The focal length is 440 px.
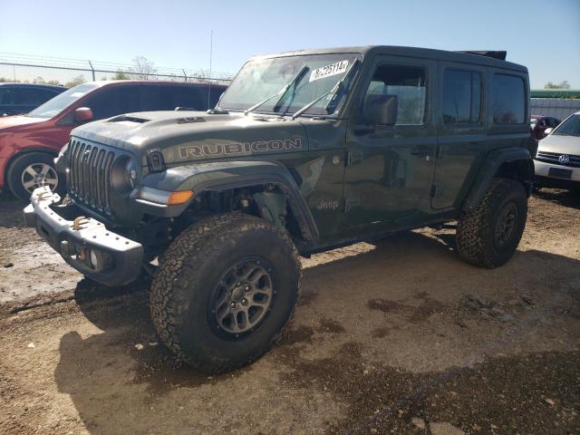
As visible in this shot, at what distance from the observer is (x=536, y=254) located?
5.38 meters

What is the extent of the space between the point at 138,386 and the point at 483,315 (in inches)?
108

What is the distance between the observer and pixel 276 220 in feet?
9.84

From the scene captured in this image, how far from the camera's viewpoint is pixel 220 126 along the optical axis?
2.86 metres

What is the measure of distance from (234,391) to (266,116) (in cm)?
200

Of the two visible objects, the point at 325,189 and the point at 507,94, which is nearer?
the point at 325,189

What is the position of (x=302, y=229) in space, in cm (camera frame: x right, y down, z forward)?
(9, 9, 312)

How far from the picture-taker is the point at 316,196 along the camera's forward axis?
3.17 meters

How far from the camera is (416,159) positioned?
12.2 feet

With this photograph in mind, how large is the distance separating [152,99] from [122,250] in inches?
204

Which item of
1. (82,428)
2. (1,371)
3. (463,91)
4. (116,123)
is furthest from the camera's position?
(463,91)

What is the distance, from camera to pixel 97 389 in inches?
101

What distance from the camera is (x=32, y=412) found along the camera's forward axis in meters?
2.34

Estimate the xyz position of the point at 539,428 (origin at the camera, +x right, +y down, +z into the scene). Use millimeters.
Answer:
(1352, 1141, 2395)

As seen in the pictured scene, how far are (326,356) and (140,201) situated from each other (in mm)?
1582

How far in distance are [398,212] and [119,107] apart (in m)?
4.84

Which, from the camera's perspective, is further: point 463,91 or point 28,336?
point 463,91

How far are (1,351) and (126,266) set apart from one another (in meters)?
1.27

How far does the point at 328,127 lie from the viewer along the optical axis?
10.3ft

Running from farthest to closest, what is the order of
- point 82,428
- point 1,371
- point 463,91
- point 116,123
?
point 463,91, point 116,123, point 1,371, point 82,428

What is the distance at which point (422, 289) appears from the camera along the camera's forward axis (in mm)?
4211

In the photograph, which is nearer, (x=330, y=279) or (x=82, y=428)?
(x=82, y=428)

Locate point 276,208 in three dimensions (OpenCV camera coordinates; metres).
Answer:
(-0.09, -0.06, 3.00)
